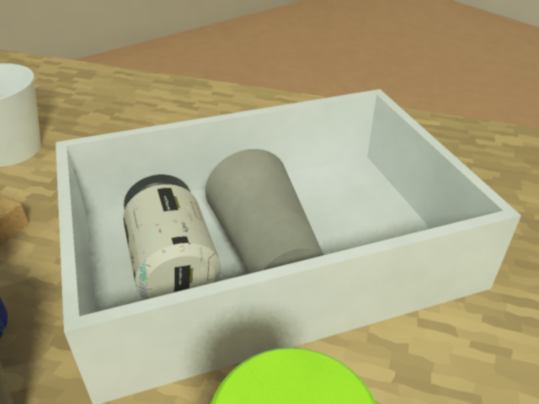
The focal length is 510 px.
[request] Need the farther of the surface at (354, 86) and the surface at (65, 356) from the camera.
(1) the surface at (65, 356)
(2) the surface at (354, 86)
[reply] 2
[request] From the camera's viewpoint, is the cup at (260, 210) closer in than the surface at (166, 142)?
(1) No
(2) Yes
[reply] 2
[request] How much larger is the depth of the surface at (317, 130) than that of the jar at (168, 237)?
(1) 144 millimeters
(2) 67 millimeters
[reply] 1
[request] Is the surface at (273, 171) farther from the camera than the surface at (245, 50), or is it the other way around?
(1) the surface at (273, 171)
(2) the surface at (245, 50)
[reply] 2
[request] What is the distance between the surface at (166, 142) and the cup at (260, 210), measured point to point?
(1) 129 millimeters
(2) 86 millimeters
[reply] 1
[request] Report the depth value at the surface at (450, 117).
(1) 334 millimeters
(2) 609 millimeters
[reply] 2
